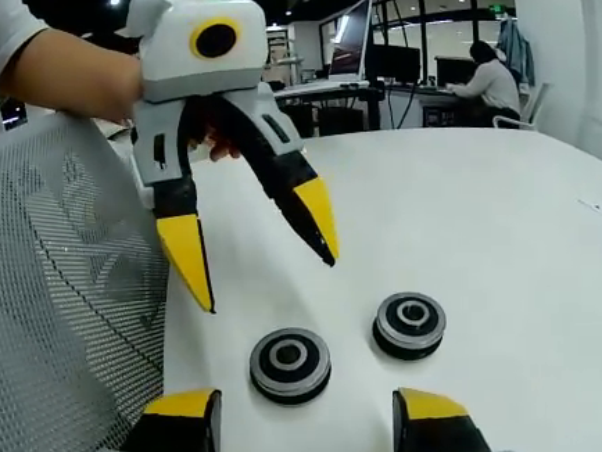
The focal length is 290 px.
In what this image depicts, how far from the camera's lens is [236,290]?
214 millimetres

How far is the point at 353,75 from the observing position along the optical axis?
2.105ft

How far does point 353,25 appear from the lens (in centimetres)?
61.6

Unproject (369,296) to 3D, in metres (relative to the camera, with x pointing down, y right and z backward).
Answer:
(0.048, 0.048, -0.196)

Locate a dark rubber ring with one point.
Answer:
(257, 368)

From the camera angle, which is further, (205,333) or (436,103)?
(436,103)

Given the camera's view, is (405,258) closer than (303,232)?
No

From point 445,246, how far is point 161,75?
0.25 metres

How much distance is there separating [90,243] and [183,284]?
0.09 m

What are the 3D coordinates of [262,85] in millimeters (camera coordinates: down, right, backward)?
(-95, -25, -180)

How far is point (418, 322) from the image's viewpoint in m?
0.14

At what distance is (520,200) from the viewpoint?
1.031 ft

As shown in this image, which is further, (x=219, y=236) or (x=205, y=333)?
(x=219, y=236)

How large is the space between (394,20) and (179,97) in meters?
4.64

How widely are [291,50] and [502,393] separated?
4.83 m

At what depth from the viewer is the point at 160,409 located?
0.08m

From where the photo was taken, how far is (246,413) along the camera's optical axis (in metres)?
0.12

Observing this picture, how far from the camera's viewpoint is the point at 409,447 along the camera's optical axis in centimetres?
5.9
